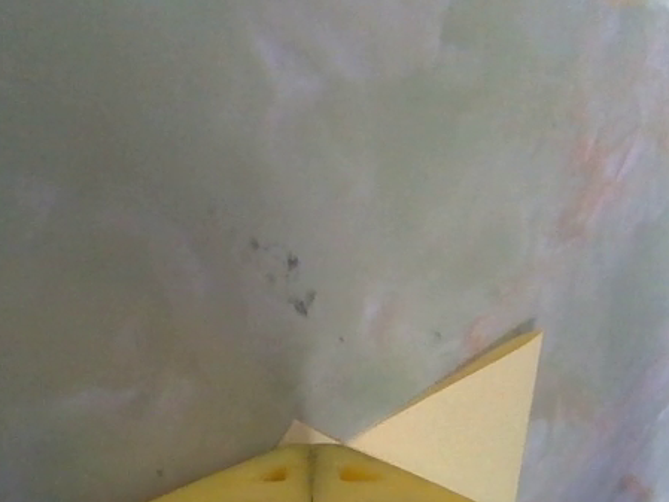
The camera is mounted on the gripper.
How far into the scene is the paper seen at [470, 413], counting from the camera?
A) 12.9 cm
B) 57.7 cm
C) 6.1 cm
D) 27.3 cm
A
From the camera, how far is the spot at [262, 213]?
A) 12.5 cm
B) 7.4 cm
B
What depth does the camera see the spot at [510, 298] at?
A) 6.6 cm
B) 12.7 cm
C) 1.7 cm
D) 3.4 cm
B
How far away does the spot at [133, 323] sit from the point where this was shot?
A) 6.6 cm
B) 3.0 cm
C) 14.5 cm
A
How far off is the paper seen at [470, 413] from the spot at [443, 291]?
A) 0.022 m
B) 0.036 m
B
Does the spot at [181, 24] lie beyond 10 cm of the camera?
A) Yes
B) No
B
